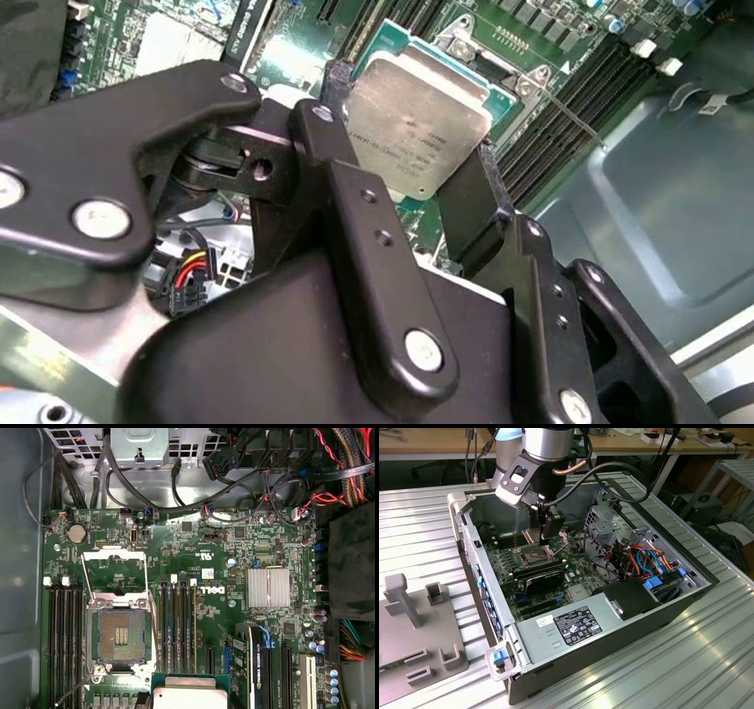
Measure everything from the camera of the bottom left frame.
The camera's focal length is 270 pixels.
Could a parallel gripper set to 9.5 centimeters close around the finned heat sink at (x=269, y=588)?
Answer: yes
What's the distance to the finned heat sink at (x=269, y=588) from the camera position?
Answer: roughly 28.0 centimeters
